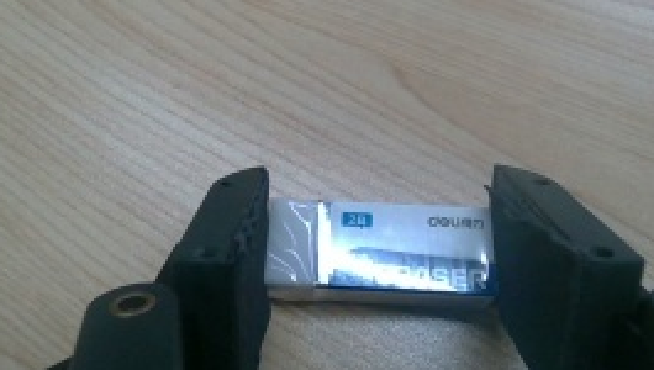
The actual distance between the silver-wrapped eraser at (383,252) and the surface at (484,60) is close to seven centimetres.
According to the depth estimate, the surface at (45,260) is twelve centimetres from the camera.
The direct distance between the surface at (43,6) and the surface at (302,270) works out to eleven centimetres.
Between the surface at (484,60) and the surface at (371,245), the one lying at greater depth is the surface at (484,60).
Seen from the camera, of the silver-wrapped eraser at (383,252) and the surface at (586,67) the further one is the surface at (586,67).
